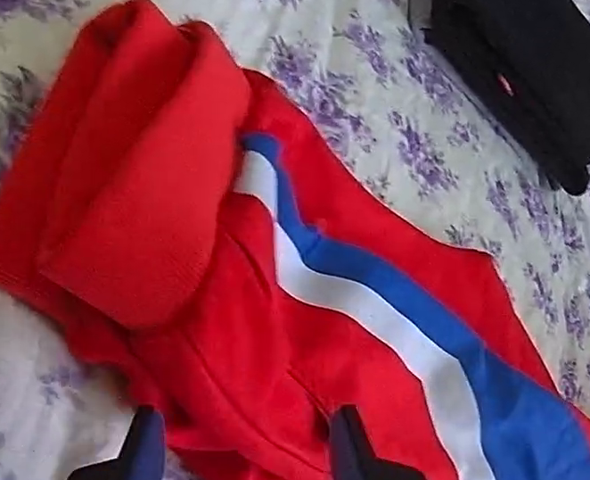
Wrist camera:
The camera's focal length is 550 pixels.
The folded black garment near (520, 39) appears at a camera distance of 40.9 cm.
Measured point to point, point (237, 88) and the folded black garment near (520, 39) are 32.6 cm apart.
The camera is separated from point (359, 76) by 32.2 cm.
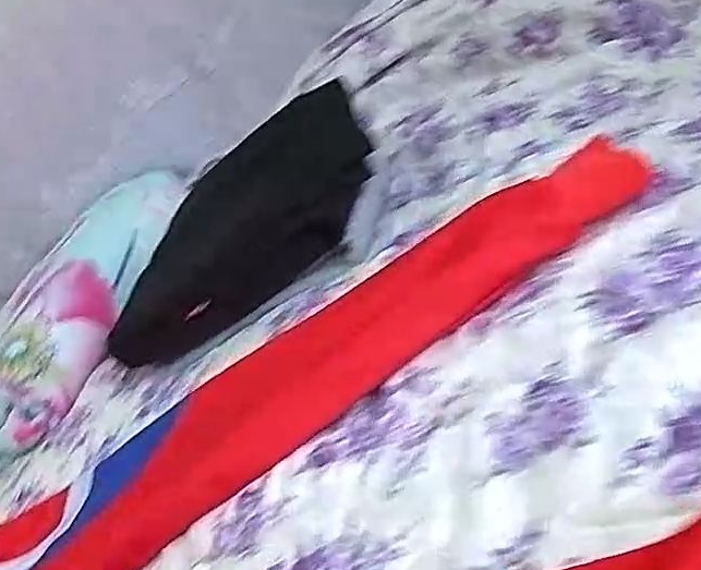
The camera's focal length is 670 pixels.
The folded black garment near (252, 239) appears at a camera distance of 51.7 cm.
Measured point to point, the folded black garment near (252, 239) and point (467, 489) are 32.8 cm apart.
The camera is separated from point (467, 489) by 23.1 cm.
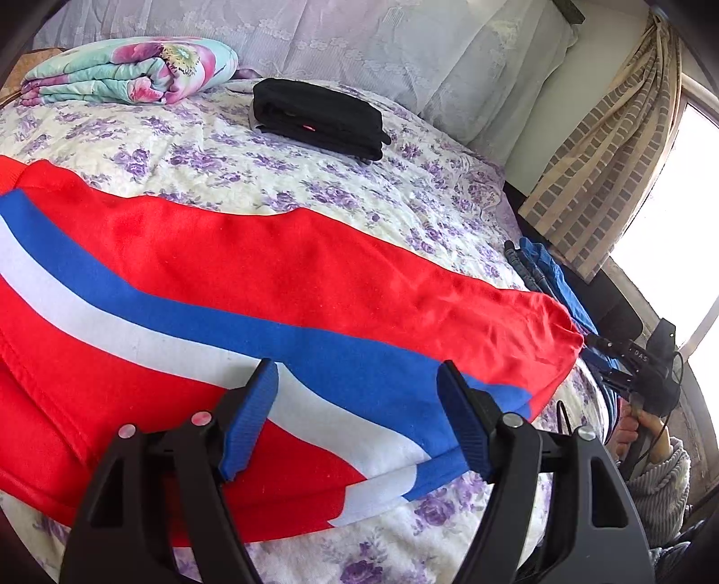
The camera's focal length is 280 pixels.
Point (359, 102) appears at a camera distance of 48.3 cm.
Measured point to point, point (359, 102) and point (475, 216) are 44.2 cm apart.
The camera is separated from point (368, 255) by 20.7 cm.
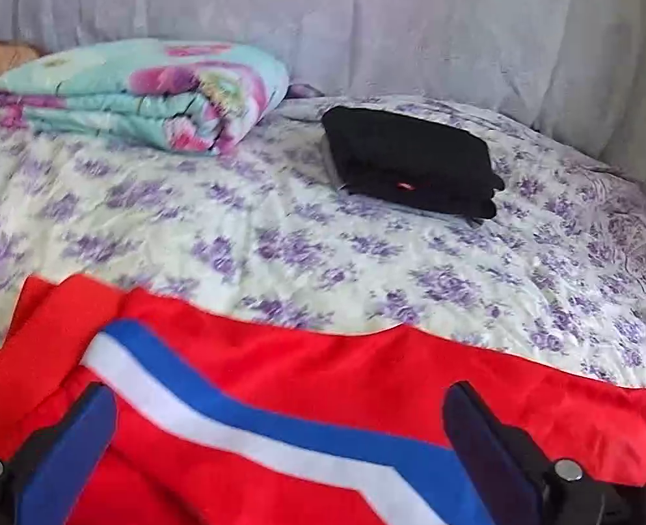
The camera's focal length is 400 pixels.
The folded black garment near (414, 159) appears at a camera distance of 52.8 cm.
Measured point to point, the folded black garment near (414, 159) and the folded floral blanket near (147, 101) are 36.9 cm apart.
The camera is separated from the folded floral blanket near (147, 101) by 46.7 cm.
